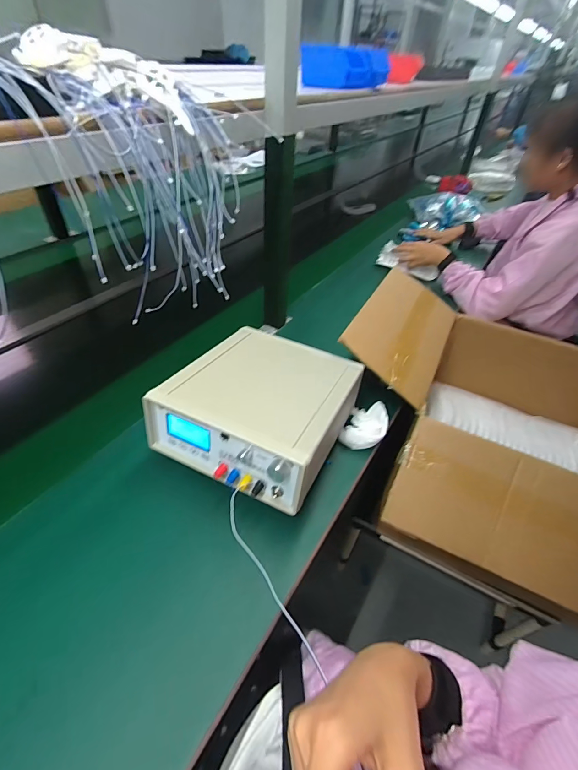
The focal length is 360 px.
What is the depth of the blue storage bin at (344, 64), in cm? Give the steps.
Opposite edges: (300, 66), (389, 69)
True size ≈ 21.3 cm
Size in the image = √((389 - 300)² + (69 - 66)²) = 89 px
Depth = focal length × true size / size in the image = 360 × 21.3 / 89 = 86.2 cm
